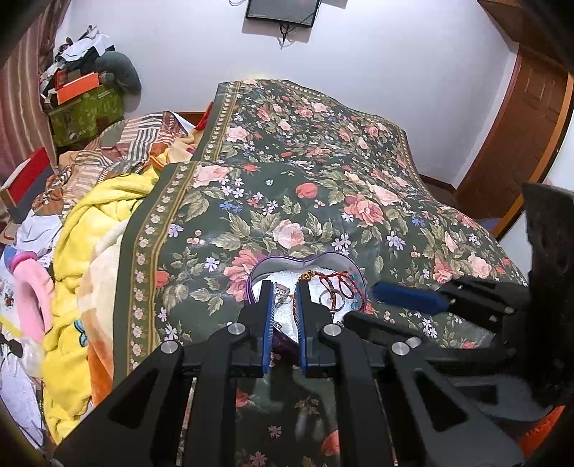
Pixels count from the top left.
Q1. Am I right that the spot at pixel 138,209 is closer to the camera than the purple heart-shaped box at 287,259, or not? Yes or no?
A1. no

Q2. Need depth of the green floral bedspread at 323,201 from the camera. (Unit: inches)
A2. That's 10.5 inches.

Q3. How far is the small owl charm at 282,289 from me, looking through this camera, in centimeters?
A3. Approximately 16.8 centimeters.

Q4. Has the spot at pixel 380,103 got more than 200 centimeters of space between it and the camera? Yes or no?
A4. no

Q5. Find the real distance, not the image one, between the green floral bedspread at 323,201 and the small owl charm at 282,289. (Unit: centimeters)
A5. Just about 13.7 centimeters.

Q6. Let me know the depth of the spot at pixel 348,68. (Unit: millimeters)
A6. Depth: 1131 millimeters.

